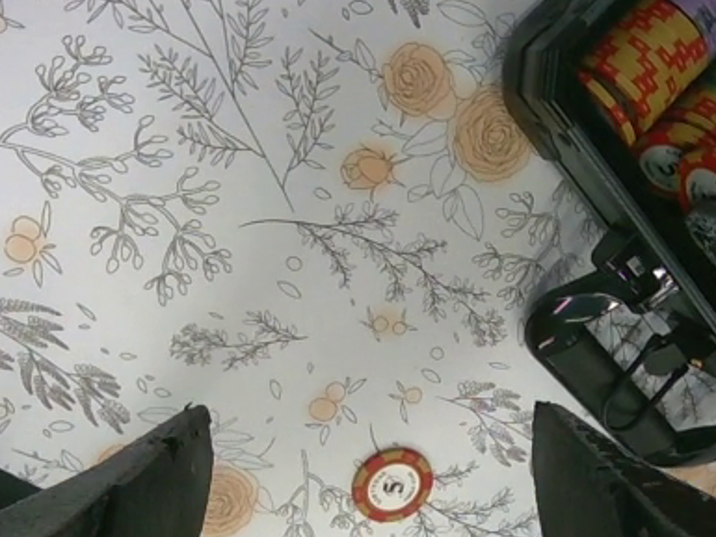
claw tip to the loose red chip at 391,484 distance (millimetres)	207
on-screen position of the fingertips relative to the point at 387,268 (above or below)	below
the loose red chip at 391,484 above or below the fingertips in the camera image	below
